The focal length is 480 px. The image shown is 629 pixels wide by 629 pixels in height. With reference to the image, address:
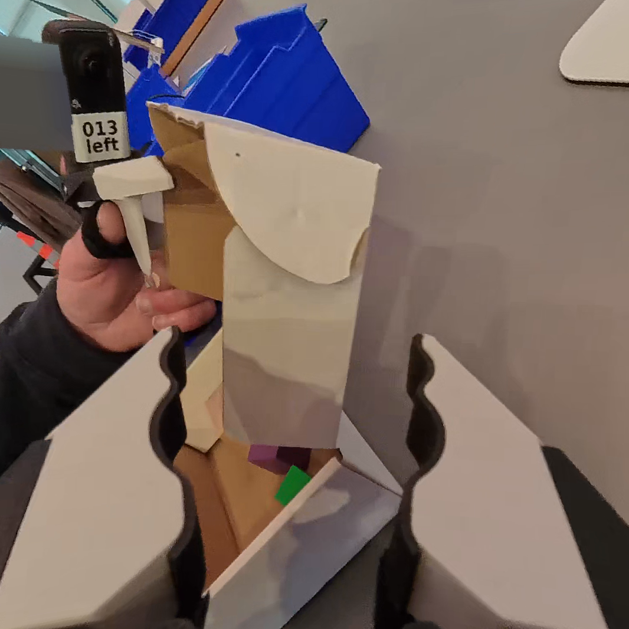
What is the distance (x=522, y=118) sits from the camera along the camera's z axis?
1.011 ft

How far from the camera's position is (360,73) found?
52.6 cm

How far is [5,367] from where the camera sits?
36.9cm

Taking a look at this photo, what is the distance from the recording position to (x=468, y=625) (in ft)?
0.20

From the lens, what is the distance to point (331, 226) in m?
0.14

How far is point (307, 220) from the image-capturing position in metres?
0.14

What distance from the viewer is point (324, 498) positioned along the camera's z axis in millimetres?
178

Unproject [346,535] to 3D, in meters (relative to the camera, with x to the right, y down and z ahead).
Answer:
(0.013, 0.096, 0.193)

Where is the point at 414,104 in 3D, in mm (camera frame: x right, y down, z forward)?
(78, -162, 410)

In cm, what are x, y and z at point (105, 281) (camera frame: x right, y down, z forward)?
(-14.1, -1.9, 32.0)

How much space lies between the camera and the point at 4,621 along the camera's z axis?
5.4 cm

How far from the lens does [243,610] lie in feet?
0.62
